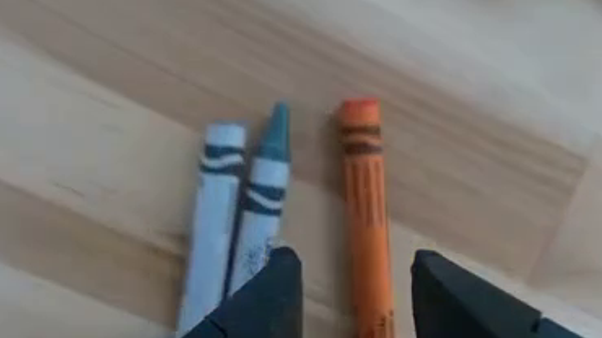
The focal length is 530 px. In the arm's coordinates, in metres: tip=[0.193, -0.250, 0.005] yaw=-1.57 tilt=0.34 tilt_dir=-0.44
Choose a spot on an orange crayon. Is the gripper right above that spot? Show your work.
Orange crayon: at (362, 264)
Where the gripper would land: (352, 257)
Offset right in the picture ~ 0.003 m
Offset up in the picture ~ -0.002 m
Picture right, in the arm's axes = (cos(yaw), sin(yaw)) = (cos(-1.57), sin(-1.57)) = (0.001, -1.000)
Picture up, in the arm's axes = (-sin(yaw), cos(yaw)) = (1.000, 0.001)
Move = offset right * picture right + offset up * picture up = 0.003 * (0.001, -1.000) + (-0.002) * (1.000, 0.001) = (-0.002, -0.003) m
Target = tip + move = (0.193, -0.250) + (-0.002, -0.003) = (0.191, -0.253) m
Length of the move = sqrt((-0.002)**2 + (-0.003)**2) = 0.004 m
Lined up (within 0.02 m)? 0.004 < 0.02, so yes
